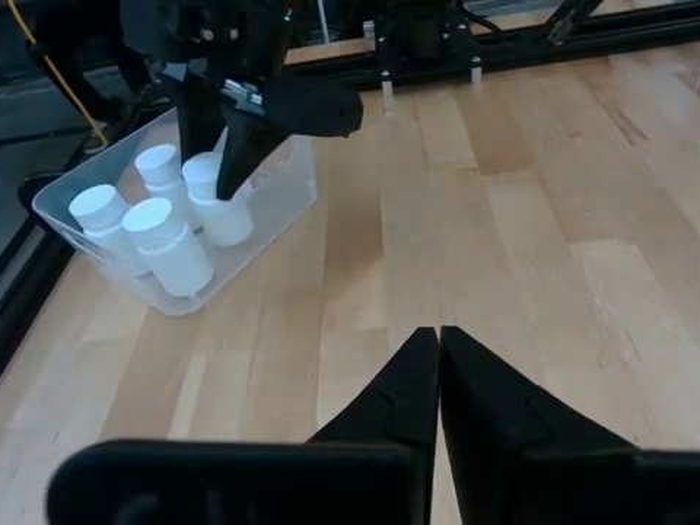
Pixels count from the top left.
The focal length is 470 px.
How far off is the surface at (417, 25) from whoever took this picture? Roughly 53.5 cm.
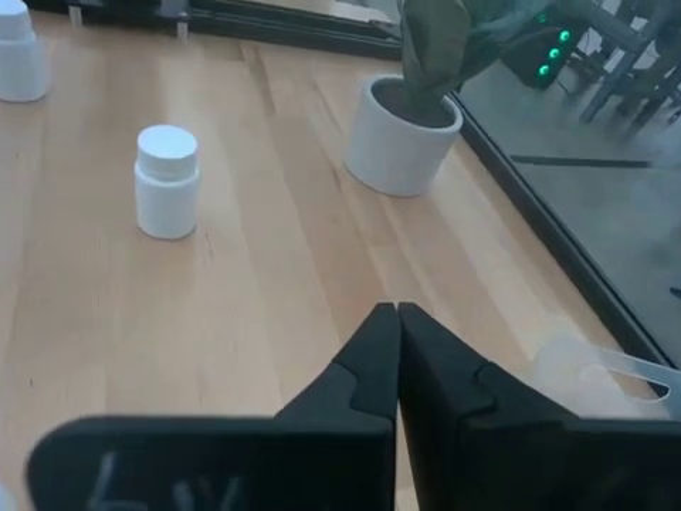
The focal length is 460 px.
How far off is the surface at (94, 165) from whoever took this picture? Roughly 35.4 cm.
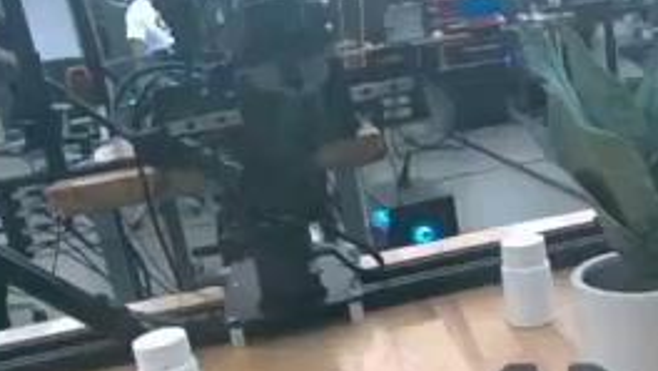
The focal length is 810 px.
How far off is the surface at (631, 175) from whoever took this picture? Roughly 44.5 cm.
